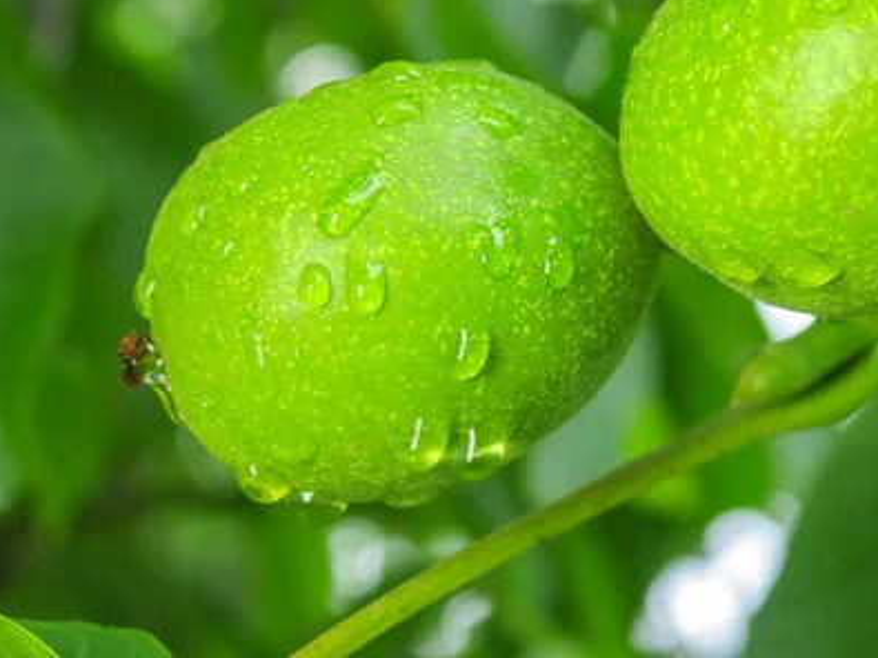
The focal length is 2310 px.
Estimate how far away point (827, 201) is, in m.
0.204
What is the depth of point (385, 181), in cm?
21.6
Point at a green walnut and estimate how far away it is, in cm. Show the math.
Position in the image: (394, 285)
Edge pixels: (150, 379), (625, 196)
Size in the image = sqrt((625 - 150)**2 + (379 - 196)**2) = 509 px
Physical size ~ 4.8 cm
Distance from the camera = focal length * physical size / size in the image = 2310 * 4.8 / 509 = 21.8 cm
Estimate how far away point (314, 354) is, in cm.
21.3
